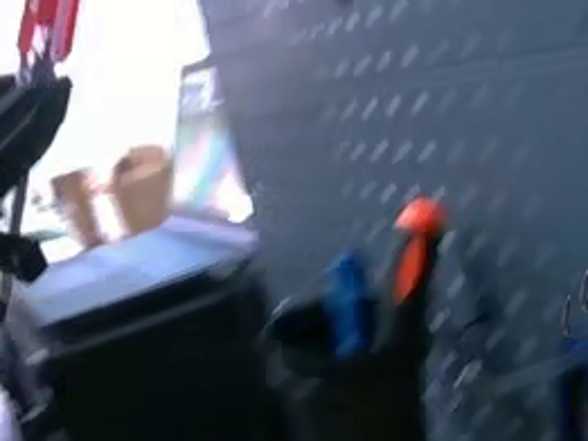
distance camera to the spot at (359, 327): 43.6 centimeters
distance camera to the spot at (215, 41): 67.2 centimeters
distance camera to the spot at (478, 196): 42.8 centimeters
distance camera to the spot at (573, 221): 37.5 centimeters
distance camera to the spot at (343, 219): 56.9 centimeters
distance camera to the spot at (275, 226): 68.3 centimeters
